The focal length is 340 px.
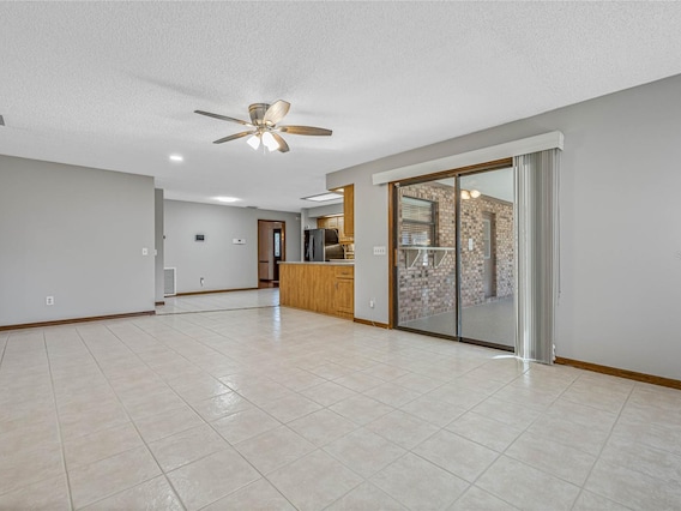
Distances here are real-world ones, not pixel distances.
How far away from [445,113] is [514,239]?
1436mm

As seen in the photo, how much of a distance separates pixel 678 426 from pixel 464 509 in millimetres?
1673

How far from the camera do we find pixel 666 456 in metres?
1.79

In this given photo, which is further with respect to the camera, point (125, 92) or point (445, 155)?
point (445, 155)

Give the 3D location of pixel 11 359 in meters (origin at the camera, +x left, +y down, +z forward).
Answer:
(3.28, 1.03, 3.33)

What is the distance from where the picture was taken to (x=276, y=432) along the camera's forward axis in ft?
6.51

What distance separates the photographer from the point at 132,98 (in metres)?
2.95

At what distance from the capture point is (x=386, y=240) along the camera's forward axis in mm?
4912

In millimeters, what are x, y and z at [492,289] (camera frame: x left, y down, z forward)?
(-2088, 472, 4747)

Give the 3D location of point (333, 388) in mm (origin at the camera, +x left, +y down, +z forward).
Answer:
(54, 1031, 2654)

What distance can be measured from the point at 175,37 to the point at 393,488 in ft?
9.14

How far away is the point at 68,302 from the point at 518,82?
250 inches

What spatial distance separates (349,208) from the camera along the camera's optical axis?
5.61 m

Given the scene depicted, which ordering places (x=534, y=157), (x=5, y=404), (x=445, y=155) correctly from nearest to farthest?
(x=5, y=404) → (x=534, y=157) → (x=445, y=155)

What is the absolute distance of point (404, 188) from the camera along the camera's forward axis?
4924 millimetres

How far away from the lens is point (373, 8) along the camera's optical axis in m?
1.91

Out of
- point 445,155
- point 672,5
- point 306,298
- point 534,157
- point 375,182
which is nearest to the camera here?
point 672,5

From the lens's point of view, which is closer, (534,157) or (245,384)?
(245,384)

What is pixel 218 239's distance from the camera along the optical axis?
927 centimetres

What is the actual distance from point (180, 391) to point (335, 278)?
352 cm

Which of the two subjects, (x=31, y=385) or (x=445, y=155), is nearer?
(x=31, y=385)

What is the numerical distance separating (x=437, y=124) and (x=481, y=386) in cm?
259

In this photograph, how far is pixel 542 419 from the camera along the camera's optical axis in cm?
217
